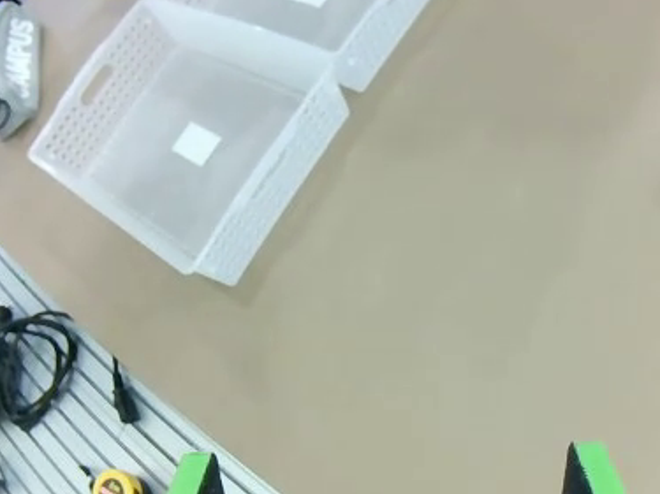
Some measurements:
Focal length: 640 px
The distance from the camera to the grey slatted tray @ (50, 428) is 76.9 cm.
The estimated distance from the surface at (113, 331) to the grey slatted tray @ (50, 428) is 27.6 cm.
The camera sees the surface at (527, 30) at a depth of 54.5 cm.
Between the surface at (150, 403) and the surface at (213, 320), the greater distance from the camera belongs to the surface at (150, 403).
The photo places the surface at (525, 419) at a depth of 43.0 cm.
